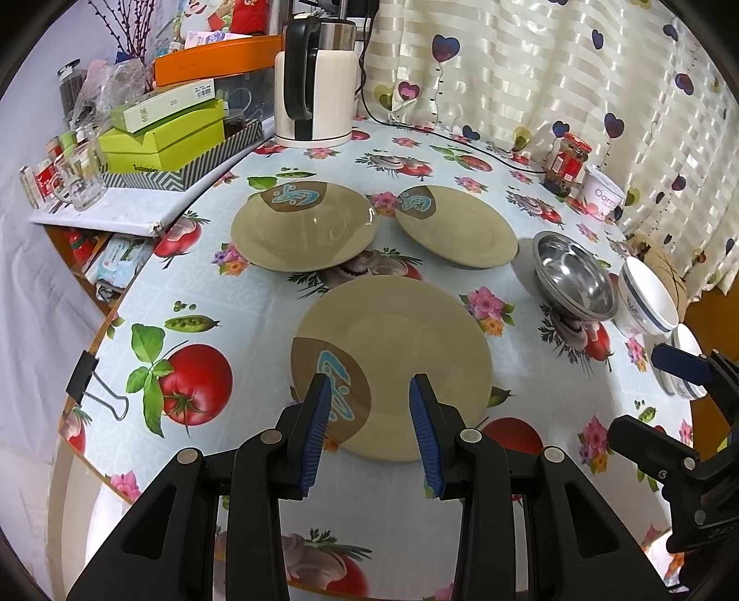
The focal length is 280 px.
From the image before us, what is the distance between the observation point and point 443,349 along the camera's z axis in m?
0.215

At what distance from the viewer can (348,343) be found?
21.1 cm

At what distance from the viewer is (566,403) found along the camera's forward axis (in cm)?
19.9

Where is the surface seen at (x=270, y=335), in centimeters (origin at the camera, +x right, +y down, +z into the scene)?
(-7.5, 2.0, 21.2)

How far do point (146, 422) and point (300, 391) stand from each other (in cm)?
13.1

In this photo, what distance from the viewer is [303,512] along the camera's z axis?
0.463 ft

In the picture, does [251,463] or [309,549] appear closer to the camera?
[251,463]

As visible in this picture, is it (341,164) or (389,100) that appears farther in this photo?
(389,100)

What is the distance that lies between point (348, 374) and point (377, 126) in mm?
553

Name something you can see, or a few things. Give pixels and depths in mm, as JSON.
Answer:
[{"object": "table", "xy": [258, 300], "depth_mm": 230}]

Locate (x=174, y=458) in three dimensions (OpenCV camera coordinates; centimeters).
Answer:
(-5.7, 4.4, 6.2)

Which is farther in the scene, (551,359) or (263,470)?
(551,359)

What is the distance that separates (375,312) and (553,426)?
182mm

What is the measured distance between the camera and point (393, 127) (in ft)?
1.746

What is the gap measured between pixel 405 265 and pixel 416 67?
0.505 meters

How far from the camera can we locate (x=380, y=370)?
202 mm

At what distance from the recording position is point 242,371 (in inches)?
7.56

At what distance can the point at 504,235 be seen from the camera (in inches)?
11.90
